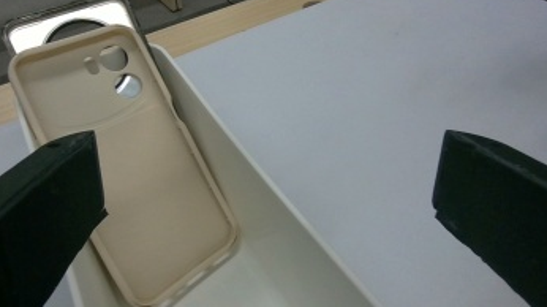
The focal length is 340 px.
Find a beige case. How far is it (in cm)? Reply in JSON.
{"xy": [87, 89], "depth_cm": 21.8}
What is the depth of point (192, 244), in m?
0.223
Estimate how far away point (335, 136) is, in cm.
31.2
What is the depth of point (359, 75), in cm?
37.5
